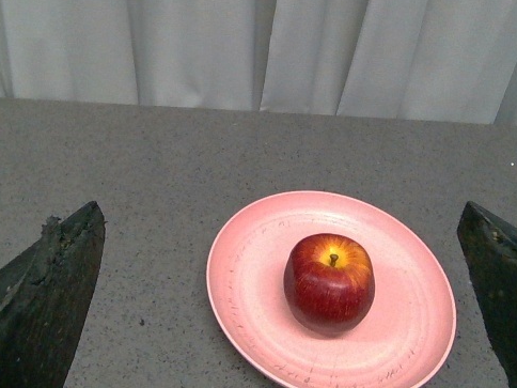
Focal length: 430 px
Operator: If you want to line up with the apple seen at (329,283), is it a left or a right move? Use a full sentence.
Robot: To grasp the apple seen at (329,283), the jaws have to slide right.
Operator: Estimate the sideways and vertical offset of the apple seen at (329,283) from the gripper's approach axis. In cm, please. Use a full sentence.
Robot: In gripper coordinates, pointing the fingers straight at the apple seen at (329,283) calls for a shift of 6.3 cm to the right and 20.1 cm down.
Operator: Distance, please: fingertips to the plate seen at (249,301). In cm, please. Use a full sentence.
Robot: Measured from the fingertips, the plate seen at (249,301) is 32.4 cm away.
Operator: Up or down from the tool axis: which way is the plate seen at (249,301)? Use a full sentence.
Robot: To aim directly at the plate seen at (249,301), the end effector must shift, in its own frame, down.
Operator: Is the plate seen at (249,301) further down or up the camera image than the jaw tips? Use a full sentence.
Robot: The plate seen at (249,301) is further down in the camera image.
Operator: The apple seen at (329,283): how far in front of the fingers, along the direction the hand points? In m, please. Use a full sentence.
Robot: Along where the gripper points, the separation between its tips and the apple seen at (329,283) is 0.154 m.
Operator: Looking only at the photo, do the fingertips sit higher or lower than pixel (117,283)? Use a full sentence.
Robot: The fingertips are higher in the photo.
